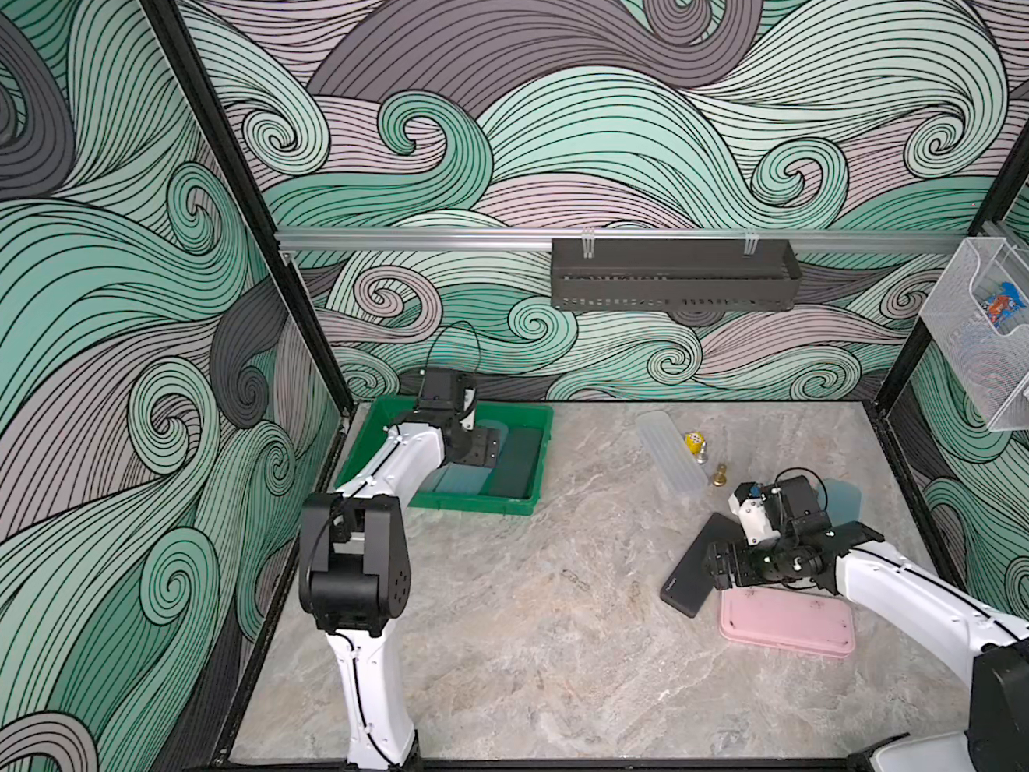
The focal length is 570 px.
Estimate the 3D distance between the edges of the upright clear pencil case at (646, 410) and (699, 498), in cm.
23.1
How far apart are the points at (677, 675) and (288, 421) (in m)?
0.82
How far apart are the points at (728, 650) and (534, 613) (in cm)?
31.5
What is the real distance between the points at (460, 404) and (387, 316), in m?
0.40
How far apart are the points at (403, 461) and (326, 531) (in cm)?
12.3
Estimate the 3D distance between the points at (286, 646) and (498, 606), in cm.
33.5
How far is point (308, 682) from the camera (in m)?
0.86
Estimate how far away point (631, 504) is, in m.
1.07
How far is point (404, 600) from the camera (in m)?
0.58
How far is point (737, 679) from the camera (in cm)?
86.1
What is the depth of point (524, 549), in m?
1.00
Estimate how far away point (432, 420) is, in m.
0.73
